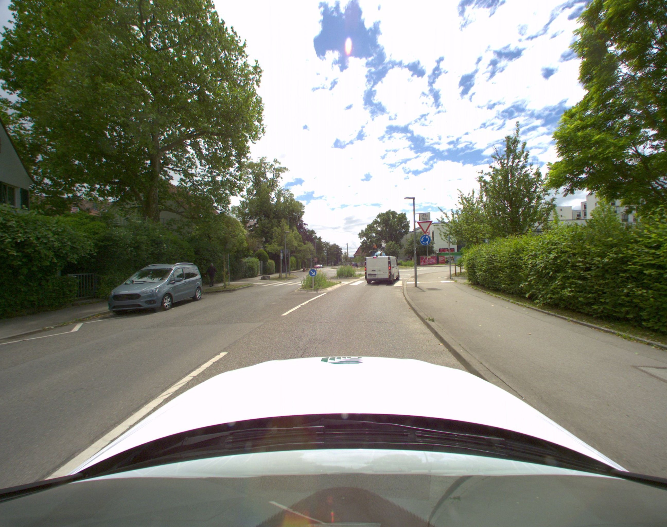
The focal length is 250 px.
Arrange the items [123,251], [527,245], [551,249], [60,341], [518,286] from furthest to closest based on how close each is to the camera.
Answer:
1. [123,251]
2. [518,286]
3. [527,245]
4. [551,249]
5. [60,341]

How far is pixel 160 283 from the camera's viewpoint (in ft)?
29.7

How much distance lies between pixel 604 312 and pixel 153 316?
469 inches

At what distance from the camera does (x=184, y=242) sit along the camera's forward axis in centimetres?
1667

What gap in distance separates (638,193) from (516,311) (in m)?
3.83

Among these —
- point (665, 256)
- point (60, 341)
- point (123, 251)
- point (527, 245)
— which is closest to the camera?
point (665, 256)

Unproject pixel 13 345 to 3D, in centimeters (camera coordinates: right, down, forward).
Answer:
(-730, 185, 561)

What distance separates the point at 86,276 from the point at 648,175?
19616mm

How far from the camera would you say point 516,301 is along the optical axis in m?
7.76

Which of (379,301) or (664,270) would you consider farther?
(379,301)

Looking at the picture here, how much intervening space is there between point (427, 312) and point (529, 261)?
140 inches

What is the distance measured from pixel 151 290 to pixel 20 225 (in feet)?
12.9

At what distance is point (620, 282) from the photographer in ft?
15.5

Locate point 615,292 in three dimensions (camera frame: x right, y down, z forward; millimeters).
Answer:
(5415, 597, 4872)

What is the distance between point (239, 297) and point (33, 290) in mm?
6513

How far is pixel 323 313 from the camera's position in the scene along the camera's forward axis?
24.7ft

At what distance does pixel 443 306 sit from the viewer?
786cm

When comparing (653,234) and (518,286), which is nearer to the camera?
(653,234)

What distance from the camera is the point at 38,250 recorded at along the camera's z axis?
782 cm

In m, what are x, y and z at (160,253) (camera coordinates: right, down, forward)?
(-9.74, -0.45, 13.68)

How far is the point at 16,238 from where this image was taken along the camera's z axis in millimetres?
7390

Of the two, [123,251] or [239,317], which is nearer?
[239,317]

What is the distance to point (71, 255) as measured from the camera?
28.8 feet
